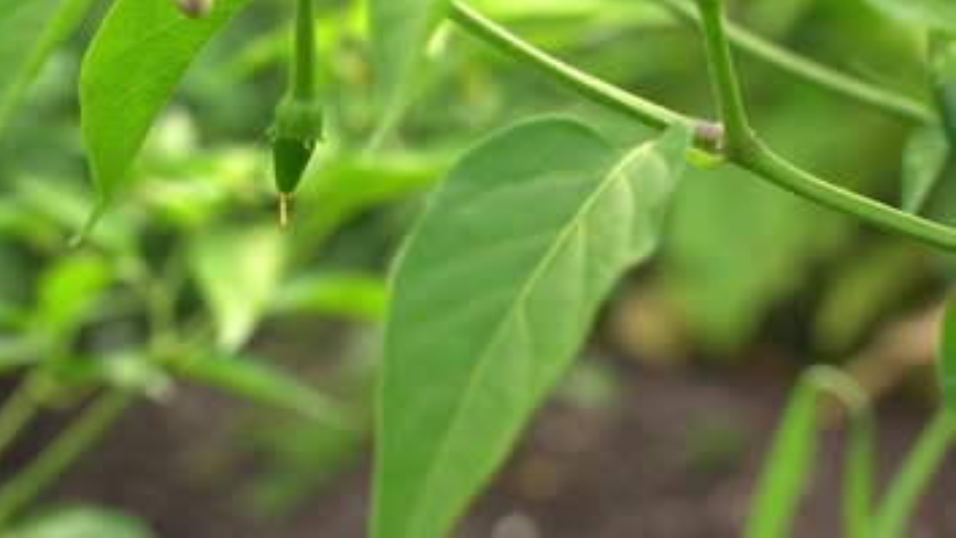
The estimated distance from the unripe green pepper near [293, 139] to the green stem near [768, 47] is 172 mm.
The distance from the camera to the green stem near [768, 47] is 546 mm.
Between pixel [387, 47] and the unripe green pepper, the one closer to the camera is pixel [387, 47].
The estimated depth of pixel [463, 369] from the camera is 356 mm.
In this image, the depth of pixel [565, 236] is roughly 375 mm.
